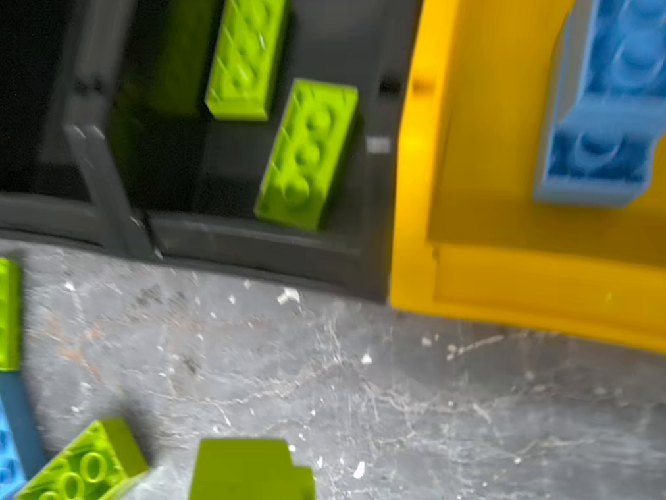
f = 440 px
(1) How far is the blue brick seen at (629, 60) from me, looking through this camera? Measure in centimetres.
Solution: 16.1
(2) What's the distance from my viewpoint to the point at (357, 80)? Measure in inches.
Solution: 8.9
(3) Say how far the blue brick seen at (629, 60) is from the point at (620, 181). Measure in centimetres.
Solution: 3.6
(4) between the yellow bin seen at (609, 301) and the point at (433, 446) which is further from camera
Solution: point at (433, 446)
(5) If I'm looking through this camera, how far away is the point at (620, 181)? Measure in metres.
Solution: 0.172
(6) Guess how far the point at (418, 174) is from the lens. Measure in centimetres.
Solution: 14.0
